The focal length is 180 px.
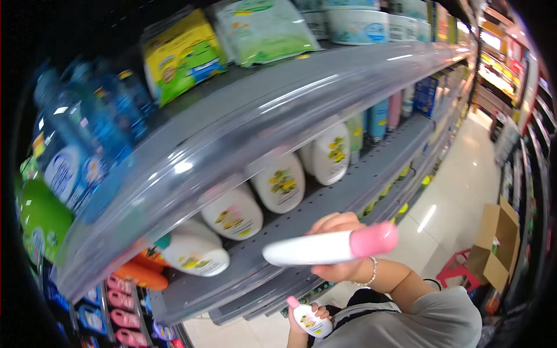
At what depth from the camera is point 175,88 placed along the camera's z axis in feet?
0.569

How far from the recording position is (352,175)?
34.5cm

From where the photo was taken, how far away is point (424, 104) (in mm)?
404

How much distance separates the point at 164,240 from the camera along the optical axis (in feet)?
0.538

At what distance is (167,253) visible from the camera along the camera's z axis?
6.75 inches

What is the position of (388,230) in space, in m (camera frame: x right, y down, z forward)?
(0.074, 0.041, 0.113)

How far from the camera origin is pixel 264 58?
7.00 inches

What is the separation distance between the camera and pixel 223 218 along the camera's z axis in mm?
231

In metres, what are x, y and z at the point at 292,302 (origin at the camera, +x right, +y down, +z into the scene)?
(0.010, 0.337, 0.386)

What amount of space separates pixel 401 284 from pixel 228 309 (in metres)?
0.453

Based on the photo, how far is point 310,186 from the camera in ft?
1.074

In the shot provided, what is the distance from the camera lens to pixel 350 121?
0.926ft

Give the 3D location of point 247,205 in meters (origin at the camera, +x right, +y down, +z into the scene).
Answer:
(-0.061, 0.044, 0.256)
